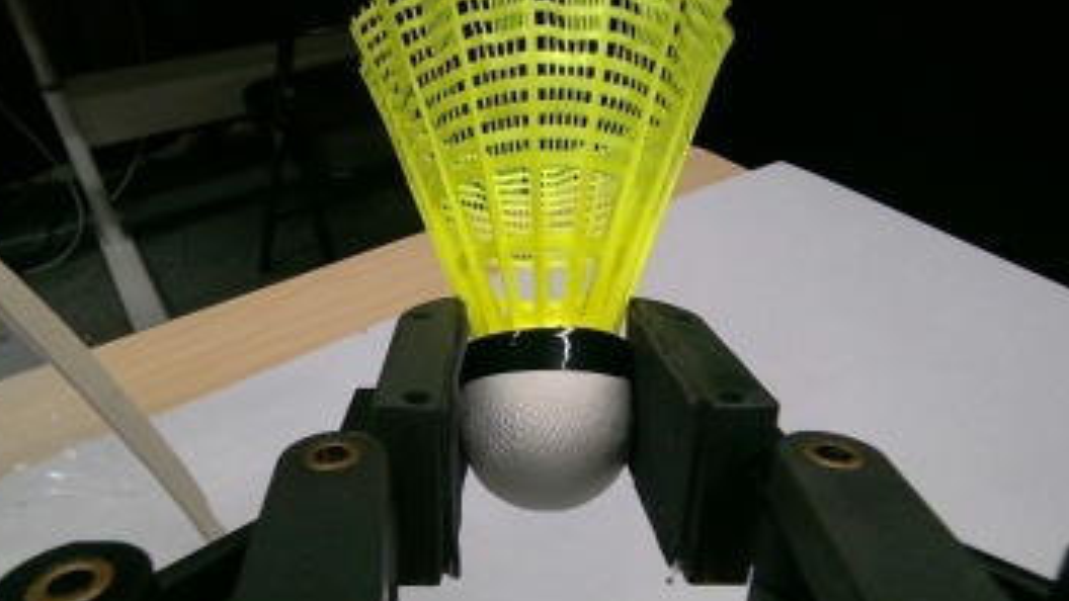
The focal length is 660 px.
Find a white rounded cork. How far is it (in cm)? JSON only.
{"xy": [545, 438], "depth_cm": 8.9}
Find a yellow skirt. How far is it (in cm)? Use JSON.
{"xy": [545, 141], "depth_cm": 9.0}
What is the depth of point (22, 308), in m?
0.167
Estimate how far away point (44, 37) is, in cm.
124.3
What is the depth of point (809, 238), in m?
0.468
